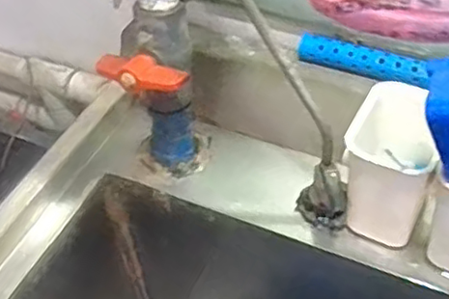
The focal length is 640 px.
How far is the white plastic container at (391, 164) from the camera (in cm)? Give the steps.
Edge pixels: (413, 85), (364, 237)
Real span ≈ 13.5 cm
Span in the image = √((413 − 364)² + (237 − 85)²) = 160 px
Distance from the camera = focal length × real span / span in the image = 640 × 13.5 / 160 = 54.0 cm
